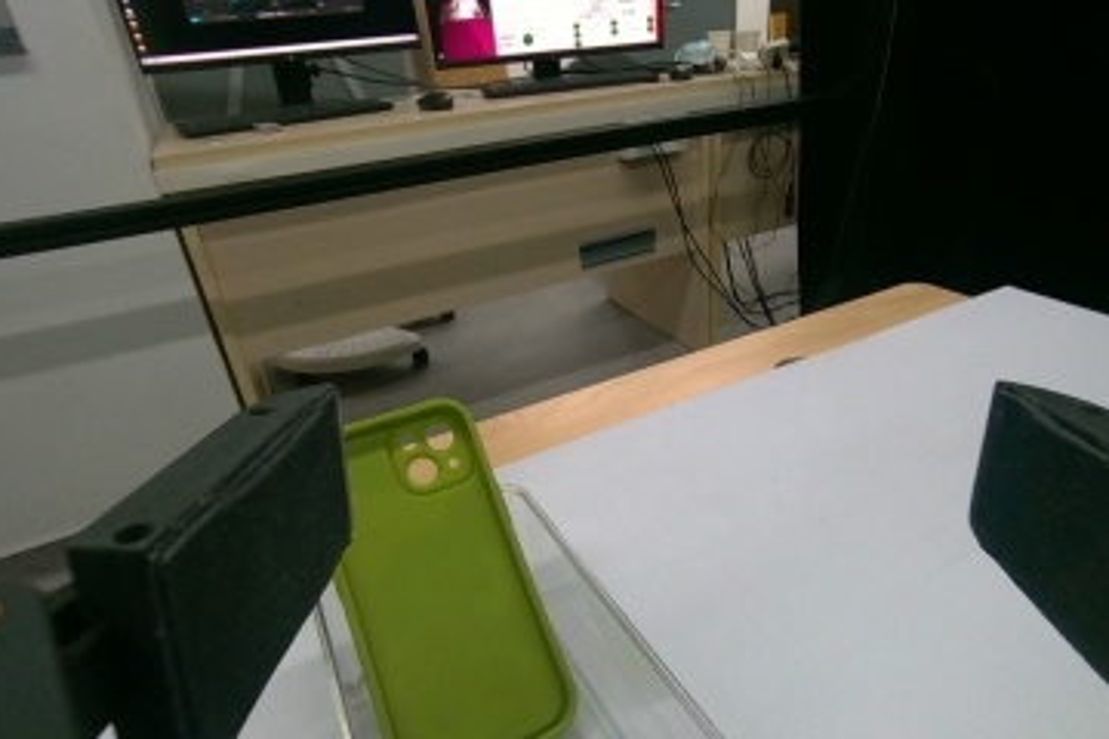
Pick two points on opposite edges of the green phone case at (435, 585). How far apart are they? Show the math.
True size ≈ 7.4 cm
Edge pixels: (349, 613), (522, 558)
Size in the image = √((522 − 349)² + (613 − 558)²) = 182 px
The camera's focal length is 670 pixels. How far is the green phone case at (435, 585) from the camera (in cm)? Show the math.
Depth = focal length × true size ÷ size in the image = 670 × 7.4 ÷ 182 = 27.2 cm
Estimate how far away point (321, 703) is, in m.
0.301
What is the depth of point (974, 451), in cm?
43.2
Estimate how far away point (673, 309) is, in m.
2.016
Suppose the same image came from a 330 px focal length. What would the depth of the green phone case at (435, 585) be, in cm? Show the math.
Depth = focal length × true size ÷ size in the image = 330 × 7.4 ÷ 182 = 13.4 cm
